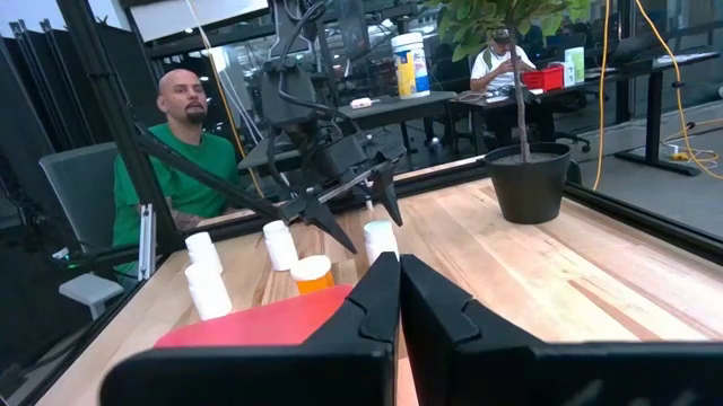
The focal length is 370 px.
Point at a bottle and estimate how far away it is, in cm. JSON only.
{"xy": [380, 240], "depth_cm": 46.5}
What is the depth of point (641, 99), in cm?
369.3
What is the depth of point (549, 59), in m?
2.978
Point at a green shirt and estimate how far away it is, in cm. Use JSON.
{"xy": [197, 201], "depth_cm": 146.8}
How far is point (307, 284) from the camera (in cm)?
40.4
